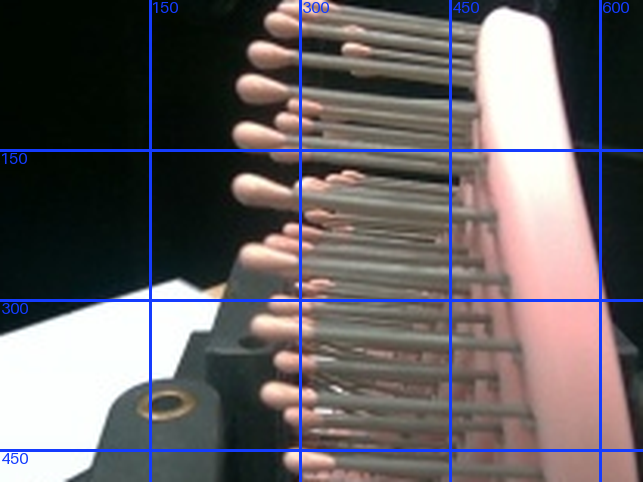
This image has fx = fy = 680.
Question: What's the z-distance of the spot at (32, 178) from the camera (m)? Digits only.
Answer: 1.301

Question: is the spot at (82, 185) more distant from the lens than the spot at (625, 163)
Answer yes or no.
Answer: yes

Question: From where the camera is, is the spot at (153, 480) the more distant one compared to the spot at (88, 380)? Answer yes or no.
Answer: no

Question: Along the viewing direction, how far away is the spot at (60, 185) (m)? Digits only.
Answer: 1.344

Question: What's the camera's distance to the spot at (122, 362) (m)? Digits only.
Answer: 0.558

